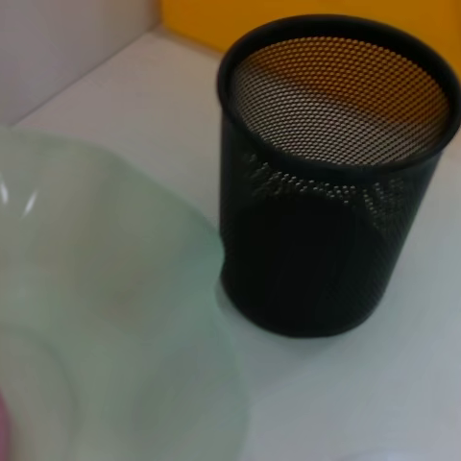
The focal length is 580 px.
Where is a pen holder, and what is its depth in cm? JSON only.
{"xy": [337, 193], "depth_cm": 18.1}
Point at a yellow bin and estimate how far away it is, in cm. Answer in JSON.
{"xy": [419, 17], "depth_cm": 28.5}
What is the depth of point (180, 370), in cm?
22.8
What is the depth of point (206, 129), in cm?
33.1
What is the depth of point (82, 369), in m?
0.233
